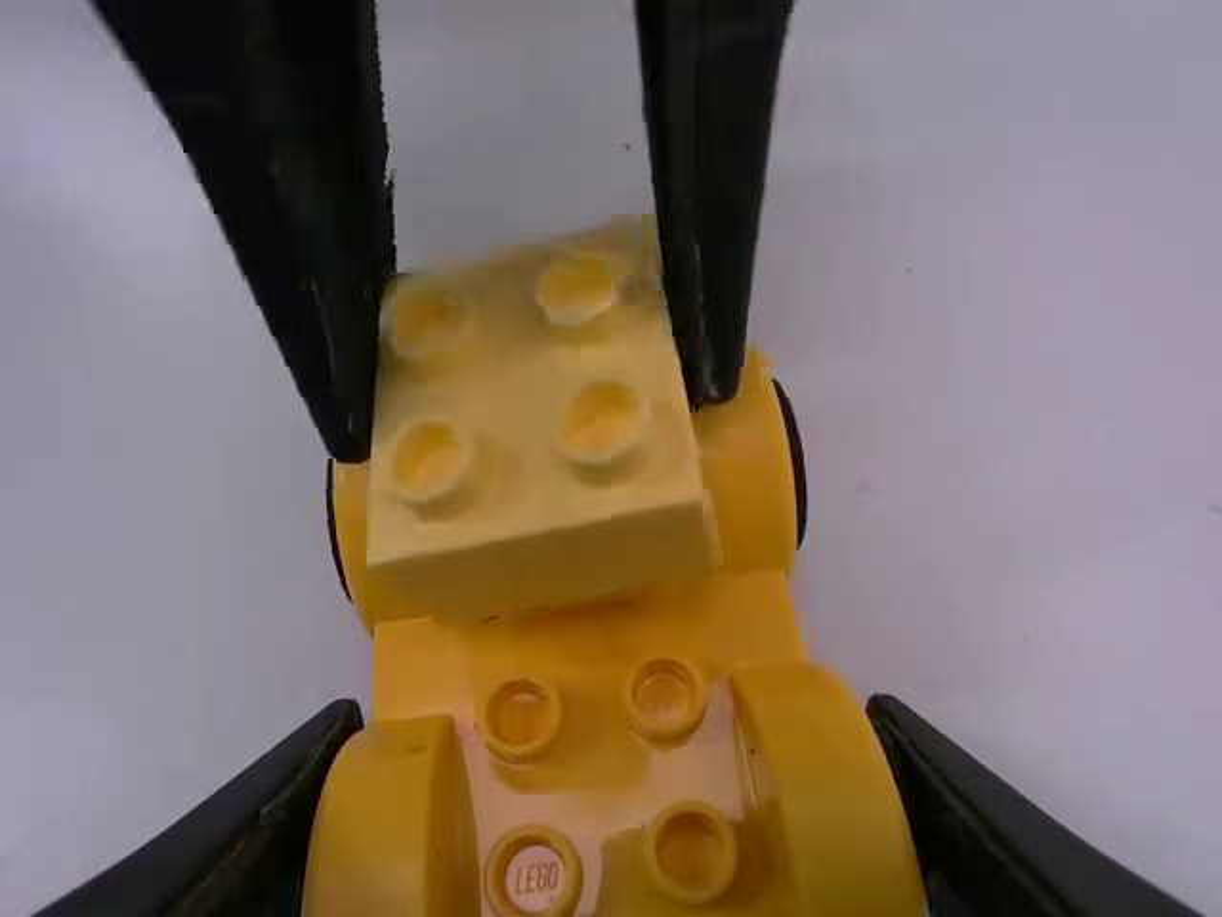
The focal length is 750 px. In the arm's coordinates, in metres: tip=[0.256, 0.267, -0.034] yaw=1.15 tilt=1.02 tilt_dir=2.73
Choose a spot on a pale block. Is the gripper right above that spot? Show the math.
Pale block: pixel (535, 430)
Where the gripper would land: (618, 742)
Gap right in the image ≈ -0.007 m
Gap up in the image ≈ 0.020 m
Image right, in the arm's axes = (cos(yaw), sin(yaw)) = (cos(1.15), sin(1.15)) = (0.408, 0.913)
Image up, in the arm's axes = (-sin(yaw), cos(yaw)) = (-0.913, 0.408)
Move = gap right × image right + gap up × image up = -0.007 × (0.408, 0.913) + 0.020 × (-0.913, 0.408) = (-0.021, 0.002) m
Goal = tip + move = (0.256, 0.267) + (-0.021, 0.002) = (0.235, 0.269) m
Length of the move = √((-0.021)² + 0.002²) = 0.021 m
Lined up (within 0.02 m)? 0.021 ≥ 0.02, so no
